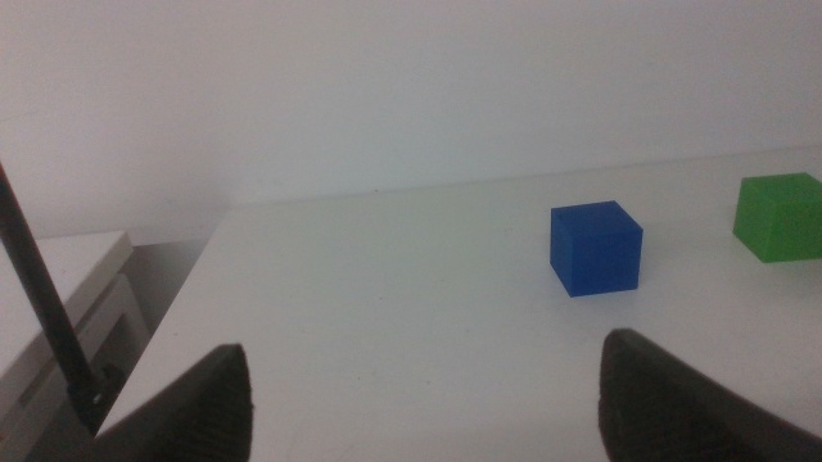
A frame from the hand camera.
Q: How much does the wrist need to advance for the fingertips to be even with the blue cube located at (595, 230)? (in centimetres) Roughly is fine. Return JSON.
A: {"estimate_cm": 29}
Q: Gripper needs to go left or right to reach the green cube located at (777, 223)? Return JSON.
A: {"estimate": "right"}
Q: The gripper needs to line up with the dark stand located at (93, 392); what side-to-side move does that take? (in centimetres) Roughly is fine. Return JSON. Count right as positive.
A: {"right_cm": -25}
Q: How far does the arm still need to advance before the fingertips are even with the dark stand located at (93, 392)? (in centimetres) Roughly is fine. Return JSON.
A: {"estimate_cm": 27}
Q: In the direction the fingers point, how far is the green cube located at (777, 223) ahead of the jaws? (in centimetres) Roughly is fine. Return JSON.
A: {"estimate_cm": 31}
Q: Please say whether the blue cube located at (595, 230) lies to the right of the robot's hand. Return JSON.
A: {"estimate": true}
